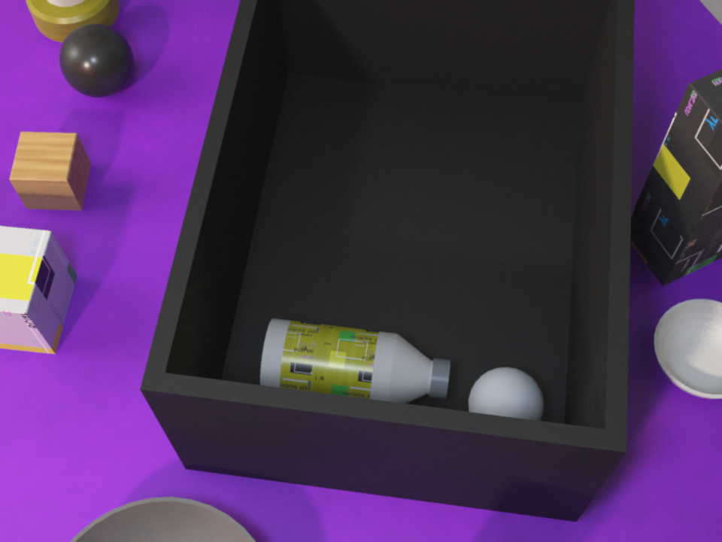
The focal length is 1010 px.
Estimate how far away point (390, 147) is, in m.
0.911
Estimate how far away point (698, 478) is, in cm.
76.9
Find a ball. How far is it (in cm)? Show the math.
Location: (507, 394)
Opposite edges: (472, 387), (542, 396)
Size in pixels = √((542 - 472)² + (396 - 387)²) = 71 px
Physical size ≈ 5.2 cm
Distance from the camera = focal length · physical size / size in pixels = 1010 · 5.2 / 71 = 74.0 cm
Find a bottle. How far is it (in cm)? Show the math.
Location: (349, 363)
Opposite edges: (262, 350), (448, 374)
Size in pixels = √((448 - 262)² + (374 - 350)²) = 188 px
Physical size ≈ 14.1 cm
Distance from the camera = focal length · physical size / size in pixels = 1010 · 14.1 / 188 = 75.8 cm
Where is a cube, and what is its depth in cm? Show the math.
Location: (50, 171)
Opposite edges: (12, 169), (89, 172)
Size in pixels = √((89 - 12)² + (172 - 169)²) = 77 px
Physical size ≈ 6.8 cm
Distance from the camera = focal length · physical size / size in pixels = 1010 · 6.8 / 77 = 89.2 cm
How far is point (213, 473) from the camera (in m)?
0.776
